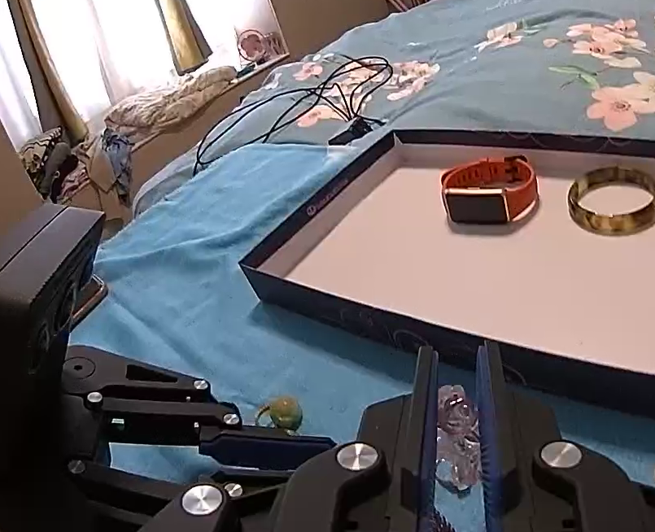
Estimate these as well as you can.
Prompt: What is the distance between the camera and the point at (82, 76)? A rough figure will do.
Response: 219 cm

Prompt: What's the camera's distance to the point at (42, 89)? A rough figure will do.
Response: 202 cm

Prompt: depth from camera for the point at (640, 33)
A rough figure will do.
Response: 64 cm

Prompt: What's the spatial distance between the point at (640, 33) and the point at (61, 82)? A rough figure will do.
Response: 238 cm

